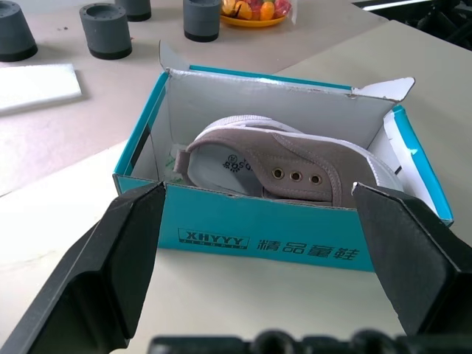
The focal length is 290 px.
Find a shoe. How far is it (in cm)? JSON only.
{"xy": [246, 155], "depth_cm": 19.3}
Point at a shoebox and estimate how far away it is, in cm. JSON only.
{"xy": [190, 96], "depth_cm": 24.3}
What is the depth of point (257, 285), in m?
0.207
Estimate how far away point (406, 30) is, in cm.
55.8
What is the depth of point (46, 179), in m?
0.243
